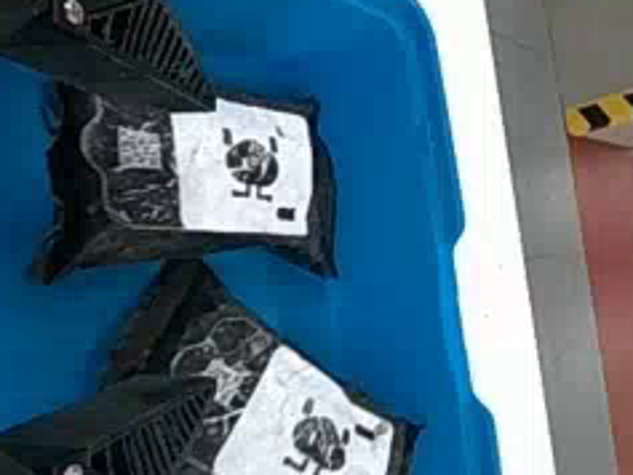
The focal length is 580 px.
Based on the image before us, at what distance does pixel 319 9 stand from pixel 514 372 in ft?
0.970

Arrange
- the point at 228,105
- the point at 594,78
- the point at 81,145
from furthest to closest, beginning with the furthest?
the point at 594,78, the point at 228,105, the point at 81,145

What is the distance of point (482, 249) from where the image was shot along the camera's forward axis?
413 mm

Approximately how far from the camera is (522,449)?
40.9 centimetres

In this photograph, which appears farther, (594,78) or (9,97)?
(594,78)

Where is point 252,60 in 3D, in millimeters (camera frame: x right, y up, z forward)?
(-29, 84, 284)

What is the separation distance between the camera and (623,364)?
7.657ft

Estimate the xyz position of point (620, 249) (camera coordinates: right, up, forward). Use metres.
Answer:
(1.408, -0.056, 2.495)

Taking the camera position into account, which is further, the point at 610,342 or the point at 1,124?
the point at 610,342

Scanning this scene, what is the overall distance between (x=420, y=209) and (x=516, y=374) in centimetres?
21.0

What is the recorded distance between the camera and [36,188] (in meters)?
0.238

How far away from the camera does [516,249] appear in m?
0.444

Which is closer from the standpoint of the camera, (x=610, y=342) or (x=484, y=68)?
(x=484, y=68)

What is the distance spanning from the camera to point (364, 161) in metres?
0.294

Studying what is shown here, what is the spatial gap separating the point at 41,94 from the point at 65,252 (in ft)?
0.211

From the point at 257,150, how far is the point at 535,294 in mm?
1818

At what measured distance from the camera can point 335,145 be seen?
30.3 cm

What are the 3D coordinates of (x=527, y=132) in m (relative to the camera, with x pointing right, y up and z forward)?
(0.764, 0.384, 2.009)

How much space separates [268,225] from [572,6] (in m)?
2.373

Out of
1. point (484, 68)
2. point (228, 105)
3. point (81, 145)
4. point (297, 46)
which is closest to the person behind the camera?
point (81, 145)

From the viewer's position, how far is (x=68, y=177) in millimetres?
218

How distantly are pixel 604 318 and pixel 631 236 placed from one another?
566 mm

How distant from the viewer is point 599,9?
209.1 centimetres
